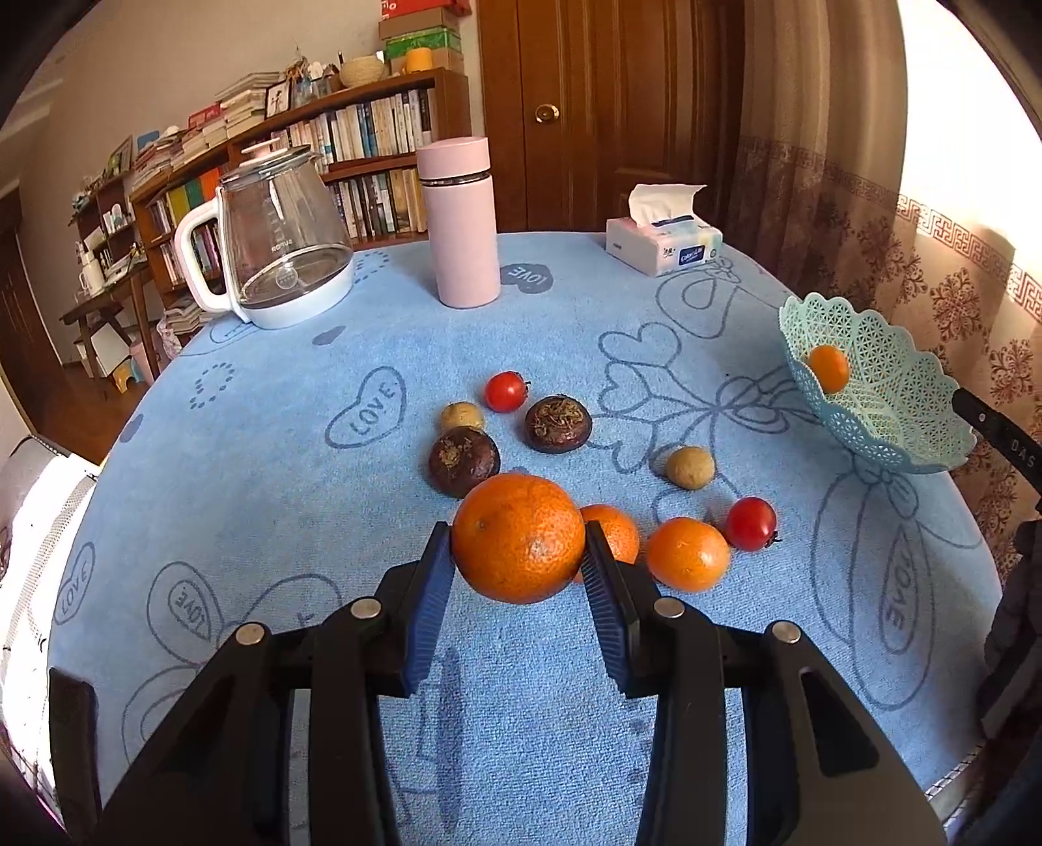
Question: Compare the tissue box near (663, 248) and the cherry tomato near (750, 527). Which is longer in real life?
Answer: tissue box

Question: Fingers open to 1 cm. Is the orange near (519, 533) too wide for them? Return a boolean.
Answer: True

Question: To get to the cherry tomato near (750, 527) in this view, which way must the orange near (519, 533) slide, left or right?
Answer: right

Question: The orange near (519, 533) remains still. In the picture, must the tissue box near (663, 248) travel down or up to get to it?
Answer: down

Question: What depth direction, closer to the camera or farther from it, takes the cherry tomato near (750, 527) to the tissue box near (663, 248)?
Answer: farther

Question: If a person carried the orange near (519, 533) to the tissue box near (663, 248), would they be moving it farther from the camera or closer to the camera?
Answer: farther

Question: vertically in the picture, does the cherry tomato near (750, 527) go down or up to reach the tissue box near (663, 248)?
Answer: up

